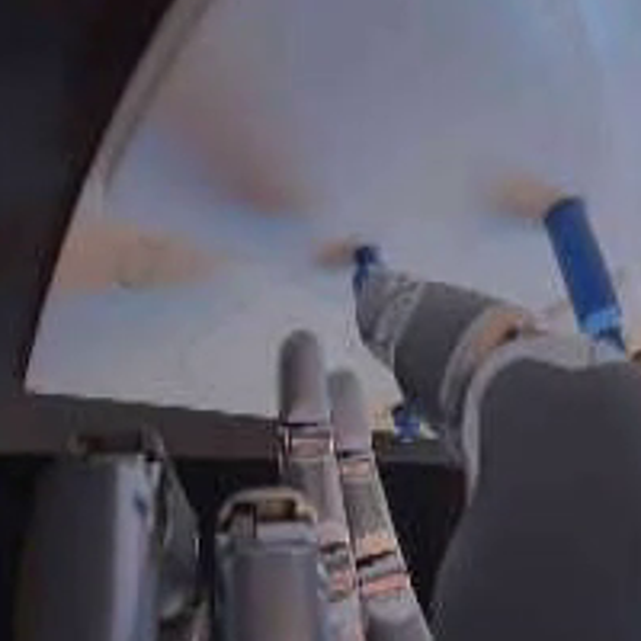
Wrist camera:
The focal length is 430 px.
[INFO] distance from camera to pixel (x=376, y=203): 148 millimetres.
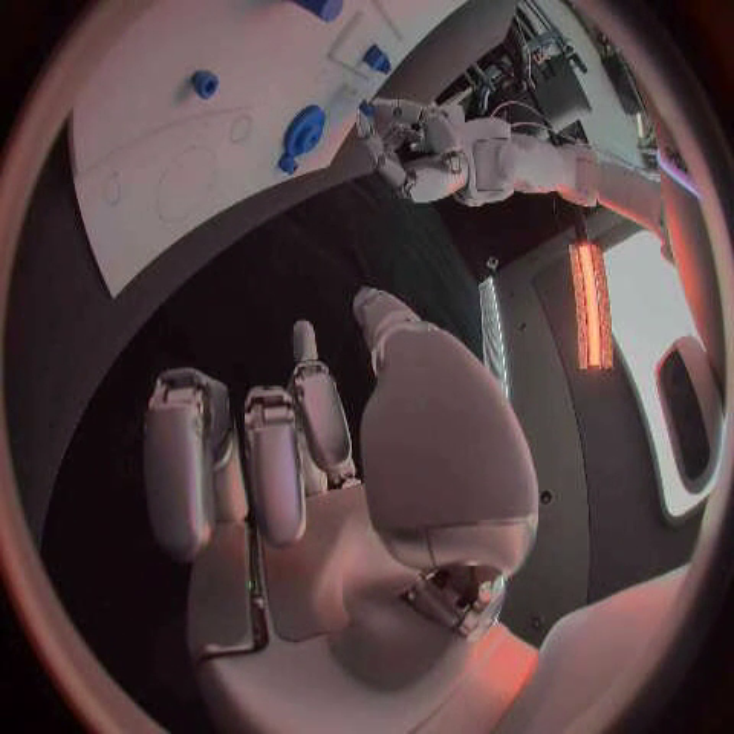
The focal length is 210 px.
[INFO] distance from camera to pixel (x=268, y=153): 179 millimetres.
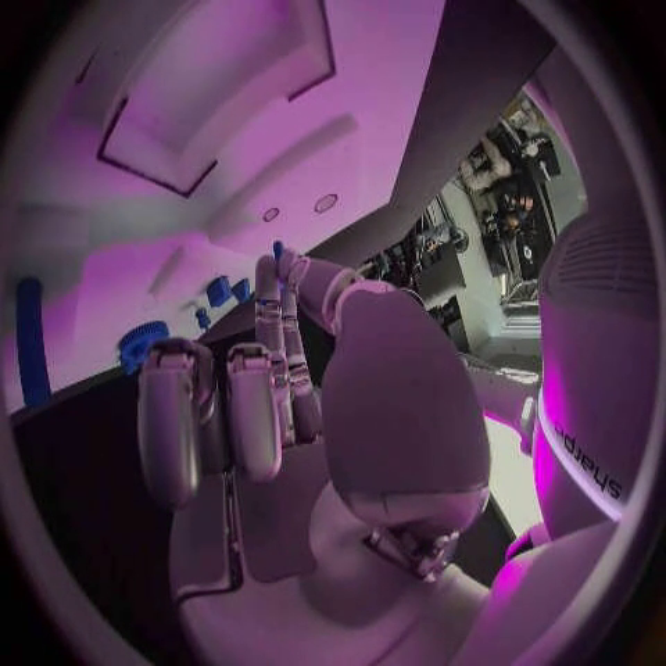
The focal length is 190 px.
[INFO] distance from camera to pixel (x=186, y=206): 74 millimetres.
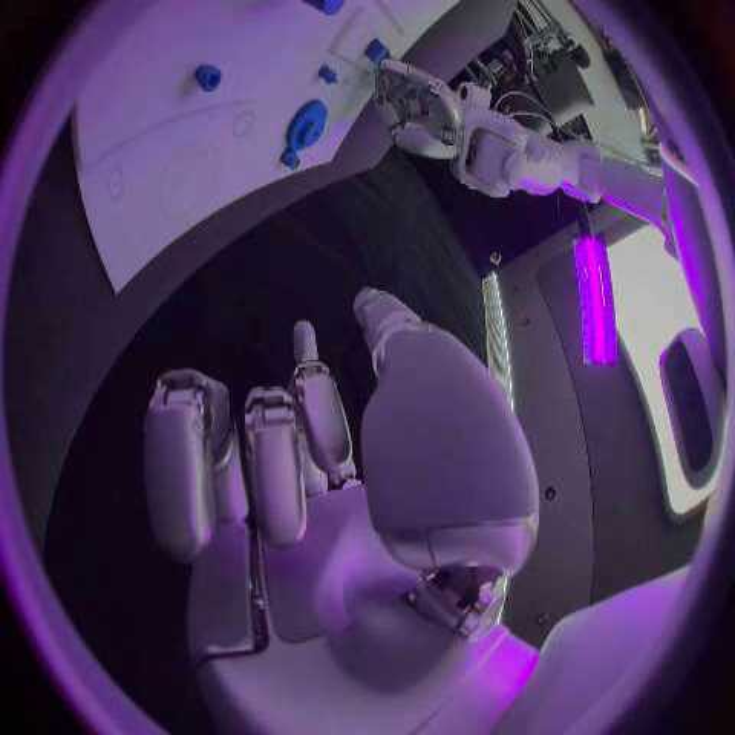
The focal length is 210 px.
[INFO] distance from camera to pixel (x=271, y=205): 309 millimetres.
